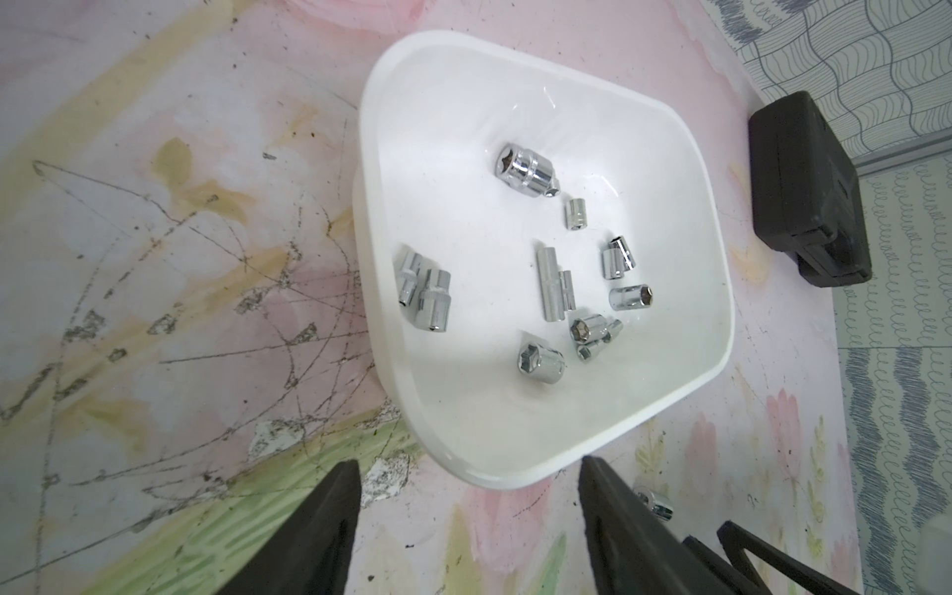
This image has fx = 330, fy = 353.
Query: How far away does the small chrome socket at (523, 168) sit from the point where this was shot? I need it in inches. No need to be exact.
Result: Roughly 8 in.
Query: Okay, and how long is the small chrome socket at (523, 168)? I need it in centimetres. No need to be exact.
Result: Looks like 5 cm.
